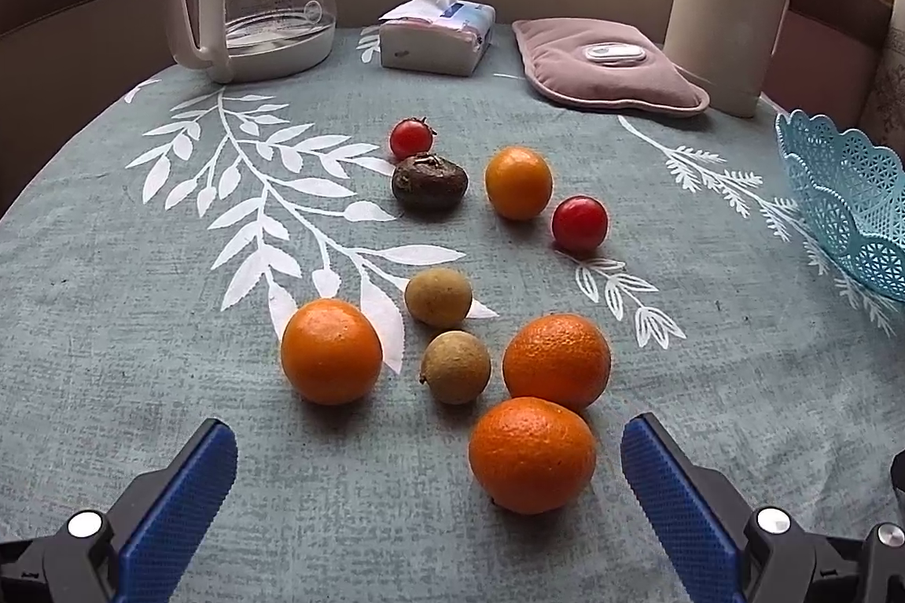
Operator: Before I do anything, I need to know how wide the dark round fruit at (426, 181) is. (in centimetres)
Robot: 4.2 cm
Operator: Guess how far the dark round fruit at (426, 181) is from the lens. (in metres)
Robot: 0.259 m
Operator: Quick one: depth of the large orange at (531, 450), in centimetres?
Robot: 12.8 cm
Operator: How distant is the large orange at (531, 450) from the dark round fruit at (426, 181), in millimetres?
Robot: 169 mm
